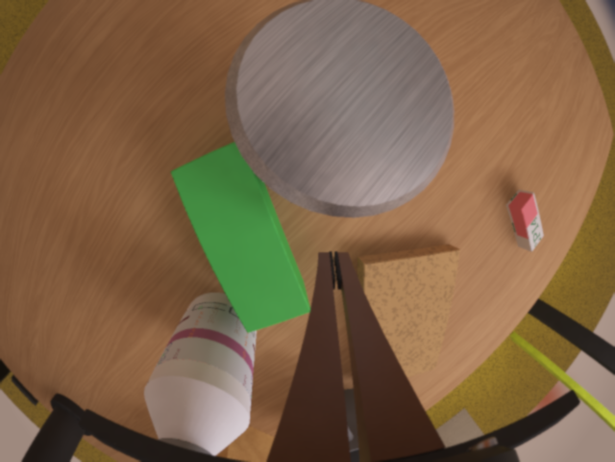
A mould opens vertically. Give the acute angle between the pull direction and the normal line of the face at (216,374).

roughly 90°

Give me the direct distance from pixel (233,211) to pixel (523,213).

roughly 25.2 centimetres

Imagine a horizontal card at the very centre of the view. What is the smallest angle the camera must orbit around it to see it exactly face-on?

roughly 15°

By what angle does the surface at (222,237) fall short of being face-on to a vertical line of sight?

roughly 0°

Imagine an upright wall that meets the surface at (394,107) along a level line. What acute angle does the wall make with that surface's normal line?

roughly 0°

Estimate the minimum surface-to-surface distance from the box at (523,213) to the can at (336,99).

roughly 17.0 centimetres

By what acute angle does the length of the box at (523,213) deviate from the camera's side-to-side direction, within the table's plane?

roughly 52°

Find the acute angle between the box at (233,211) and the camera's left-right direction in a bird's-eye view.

roughly 70°

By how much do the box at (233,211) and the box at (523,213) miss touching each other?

roughly 21.5 centimetres

